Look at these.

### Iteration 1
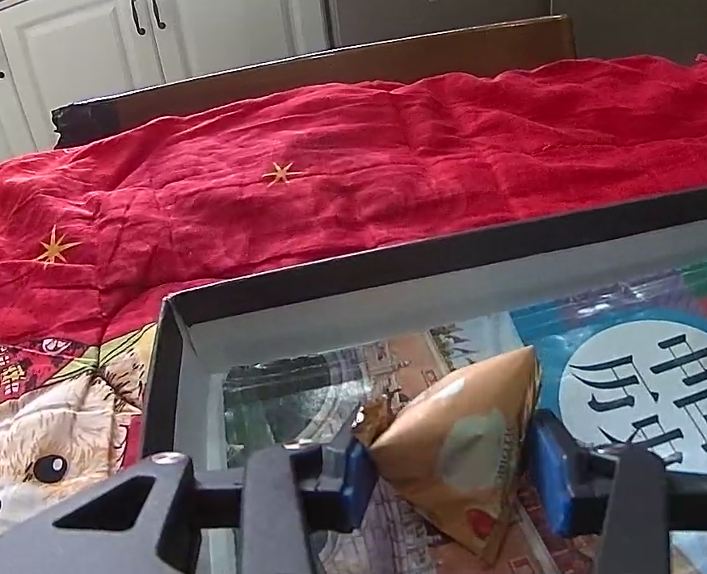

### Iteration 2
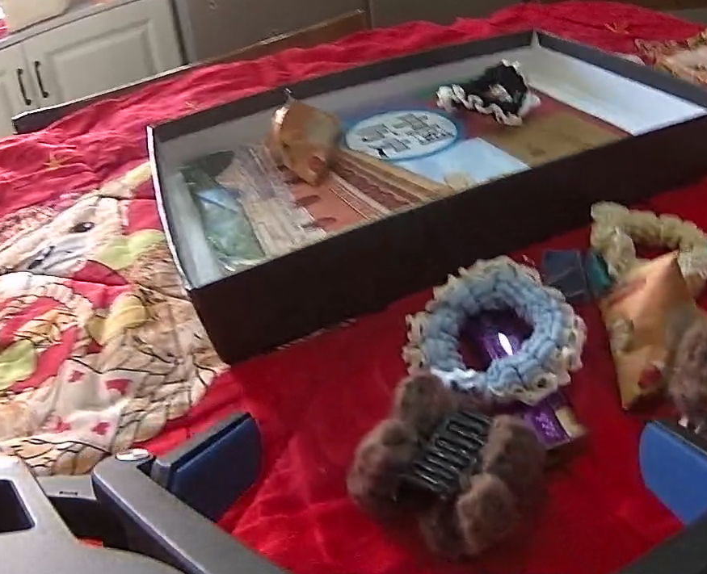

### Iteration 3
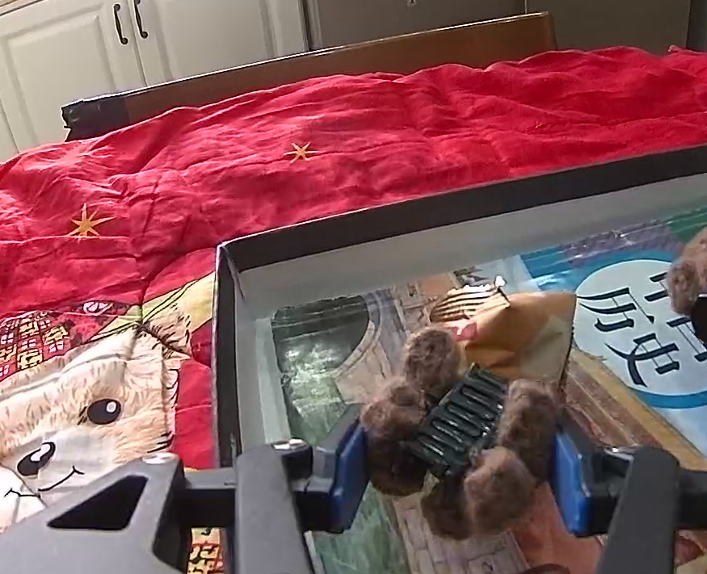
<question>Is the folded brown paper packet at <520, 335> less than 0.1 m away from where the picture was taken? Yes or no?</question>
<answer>No.</answer>
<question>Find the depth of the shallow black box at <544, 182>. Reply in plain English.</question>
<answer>Roughly 0.237 m from the viewpoint.</answer>
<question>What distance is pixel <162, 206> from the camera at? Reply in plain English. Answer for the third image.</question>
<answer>Approximately 0.321 m.</answer>
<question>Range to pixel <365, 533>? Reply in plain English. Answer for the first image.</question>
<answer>About 0.160 m.</answer>
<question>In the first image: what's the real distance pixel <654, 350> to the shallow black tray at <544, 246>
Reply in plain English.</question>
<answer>Somewhere around 0.054 m.</answer>
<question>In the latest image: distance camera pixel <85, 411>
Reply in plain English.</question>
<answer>Around 0.220 m.</answer>
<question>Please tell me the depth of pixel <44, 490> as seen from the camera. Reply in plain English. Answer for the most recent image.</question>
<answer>It's about 0.196 m away.</answer>
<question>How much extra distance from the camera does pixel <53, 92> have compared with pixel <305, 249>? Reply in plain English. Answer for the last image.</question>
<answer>by 1.229 m</answer>
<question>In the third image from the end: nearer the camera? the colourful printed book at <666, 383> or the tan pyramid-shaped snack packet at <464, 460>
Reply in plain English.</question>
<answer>The tan pyramid-shaped snack packet is closest.</answer>
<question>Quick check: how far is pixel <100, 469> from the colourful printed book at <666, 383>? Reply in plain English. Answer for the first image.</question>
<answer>About 0.198 m.</answer>
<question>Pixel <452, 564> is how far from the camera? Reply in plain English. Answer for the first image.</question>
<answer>Its depth is about 0.149 m.</answer>
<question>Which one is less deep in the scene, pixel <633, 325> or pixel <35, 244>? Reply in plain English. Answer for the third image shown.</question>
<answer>Pixel <633, 325>.</answer>
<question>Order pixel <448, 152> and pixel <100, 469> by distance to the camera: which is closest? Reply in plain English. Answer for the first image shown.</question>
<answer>Pixel <100, 469> is in front.</answer>
